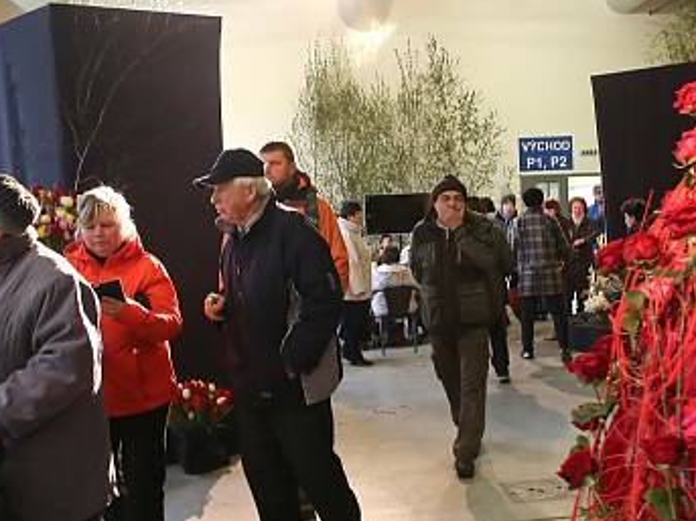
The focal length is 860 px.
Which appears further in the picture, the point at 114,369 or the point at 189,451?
the point at 189,451

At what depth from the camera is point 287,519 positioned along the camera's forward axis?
11.0 ft

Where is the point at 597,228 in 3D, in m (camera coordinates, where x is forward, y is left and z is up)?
(9.93, -2.93, 0.37)

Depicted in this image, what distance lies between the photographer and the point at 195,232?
16.7 feet

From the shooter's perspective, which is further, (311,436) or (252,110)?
(252,110)

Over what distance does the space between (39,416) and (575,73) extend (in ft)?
39.8

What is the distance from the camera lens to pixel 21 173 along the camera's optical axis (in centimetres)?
503

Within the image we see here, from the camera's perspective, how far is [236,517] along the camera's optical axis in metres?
4.00

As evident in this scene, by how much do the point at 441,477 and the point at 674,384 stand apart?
9.98ft

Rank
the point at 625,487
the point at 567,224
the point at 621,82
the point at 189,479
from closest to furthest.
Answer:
the point at 625,487
the point at 189,479
the point at 621,82
the point at 567,224

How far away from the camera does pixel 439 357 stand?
180 inches

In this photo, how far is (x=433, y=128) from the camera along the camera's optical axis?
12487 millimetres

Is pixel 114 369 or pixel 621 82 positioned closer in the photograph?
pixel 114 369

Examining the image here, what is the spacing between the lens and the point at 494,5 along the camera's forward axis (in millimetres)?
13007

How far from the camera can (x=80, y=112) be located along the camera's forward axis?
16.0ft

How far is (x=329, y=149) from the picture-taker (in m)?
12.2

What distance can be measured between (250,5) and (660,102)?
758 cm

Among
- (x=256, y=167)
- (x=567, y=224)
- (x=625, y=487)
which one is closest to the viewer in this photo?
(x=625, y=487)

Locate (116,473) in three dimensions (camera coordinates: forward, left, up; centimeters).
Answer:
(346, 91, -86)

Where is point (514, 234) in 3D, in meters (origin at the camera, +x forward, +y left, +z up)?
(7.81, -1.53, 0.23)

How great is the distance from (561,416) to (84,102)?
3.40 m

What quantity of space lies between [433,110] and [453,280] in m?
8.46

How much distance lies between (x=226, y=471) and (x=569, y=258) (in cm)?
407
